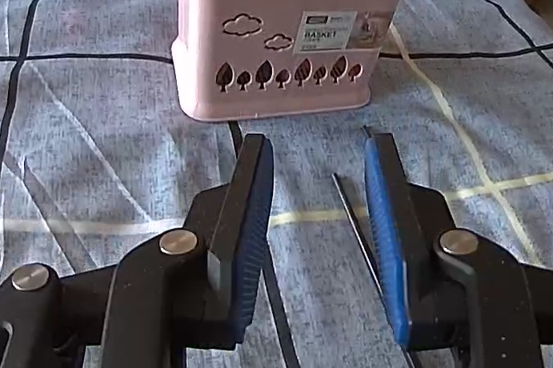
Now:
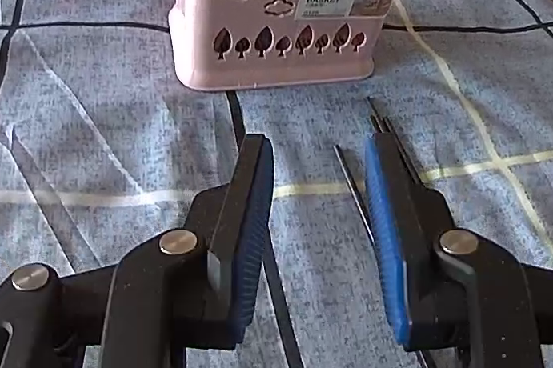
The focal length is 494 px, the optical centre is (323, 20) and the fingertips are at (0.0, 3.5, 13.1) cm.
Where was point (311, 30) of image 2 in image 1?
[309, 62]
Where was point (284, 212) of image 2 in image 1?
[285, 238]
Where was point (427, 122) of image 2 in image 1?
[422, 149]
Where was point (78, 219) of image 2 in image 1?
[90, 246]
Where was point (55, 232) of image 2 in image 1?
[68, 257]
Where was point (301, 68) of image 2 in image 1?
[300, 98]
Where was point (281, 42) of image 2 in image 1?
[280, 75]
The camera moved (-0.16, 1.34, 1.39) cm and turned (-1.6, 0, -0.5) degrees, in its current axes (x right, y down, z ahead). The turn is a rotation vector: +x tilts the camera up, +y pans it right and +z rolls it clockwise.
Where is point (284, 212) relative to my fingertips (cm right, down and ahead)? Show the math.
In image 1: (285, 238)
Lens distortion: too large to triangulate
Estimated depth ≈ 25.7 cm
Right of the camera ≈ -2.1 cm
Down from the camera ≈ 10.6 cm
From the fingertips = (right, down, depth) − fingertips = (-2.1, 10.6, 25.7) − (0.0, 3.5, 13.1) = (-2.1, 7.1, 12.6) cm
Between the fingers? no
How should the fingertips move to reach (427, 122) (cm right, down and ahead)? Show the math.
In image 1: (422, 149)
Lens distortion: too large to triangulate
Estimated depth ≈ 34.0 cm
Right of the camera ≈ 7.4 cm
Down from the camera ≈ 7.2 cm
From the fingertips = (right, down, depth) − fingertips = (7.4, 7.2, 34.0) − (0.0, 3.5, 13.1) = (7.4, 3.7, 20.9) cm
Between the fingers? no
